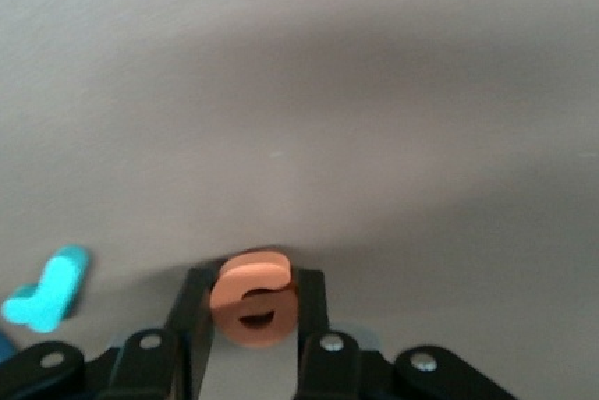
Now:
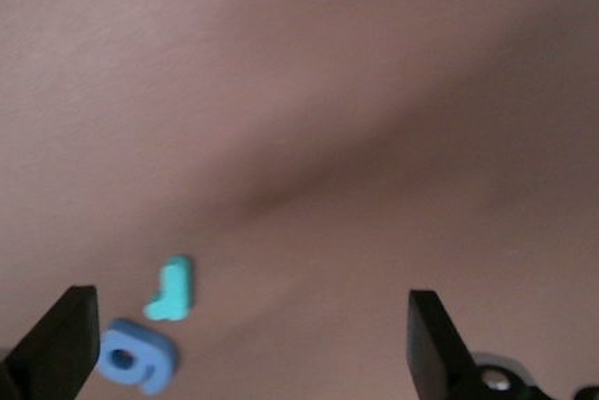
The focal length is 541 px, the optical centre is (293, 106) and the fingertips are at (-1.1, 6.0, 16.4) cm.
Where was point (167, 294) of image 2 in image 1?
[43, 293]
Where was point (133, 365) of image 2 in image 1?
out of view
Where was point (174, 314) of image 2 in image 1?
[41, 323]
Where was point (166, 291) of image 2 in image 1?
[43, 289]
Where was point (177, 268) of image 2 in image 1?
[70, 263]
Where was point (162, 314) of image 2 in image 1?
[25, 317]
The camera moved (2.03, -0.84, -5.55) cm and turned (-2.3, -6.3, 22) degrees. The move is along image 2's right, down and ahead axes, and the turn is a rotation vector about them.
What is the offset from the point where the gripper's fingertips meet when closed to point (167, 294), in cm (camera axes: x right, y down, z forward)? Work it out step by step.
In image 1: (43, 293)
Lens distortion: small
With the camera's turn undone = (43, 293) rotated by (2.3, 6.3, -22) degrees = (192, 328)
Disparity in y = 328 − 294 = 34 px
Pixels from centre = 328 − 106 = 222 px
Depth = (focal length × move down − pixels from centre × move ahead) / disparity = (541 × (-0.84) − 222 × (-5.55)) / 34 = (-454.44 − (-1232.1)) / 34 = 777.66 / 34 = 22.9 cm
Right of the camera = (x − centre x) × depth / focal length = (167 − 293) × 22.9 / 541 = -5.3 cm
Down from the camera = (y − centre y) × depth / focal length = (294 − 106) × 22.9 / 541 = 8.0 cm
Offset = (right, down, depth) − fingertips = (-5.3, 8.0, 22.9) − (-1.1, 6.0, 16.4) = (-4.2, 2.0, 6.5) cm
Between the fingers? no
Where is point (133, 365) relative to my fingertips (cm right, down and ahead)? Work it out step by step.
In image 1: out of view, so can't triangulate
Depth by eye ≈ 23.0 cm
Right of the camera = (x − centre x) × depth / focal length = (133 − 293) × 23.0 / 541 = -6.8 cm
Down from the camera = (y − centre y) × depth / focal length = (365 − 106) × 23.0 / 541 = 11.0 cm
Offset = (right, down, depth) − fingertips = (-6.8, 11.0, 23.0) − (-1.1, 6.0, 16.4) = (-5.7, 5.0, 6.6) cm
Between the fingers? no
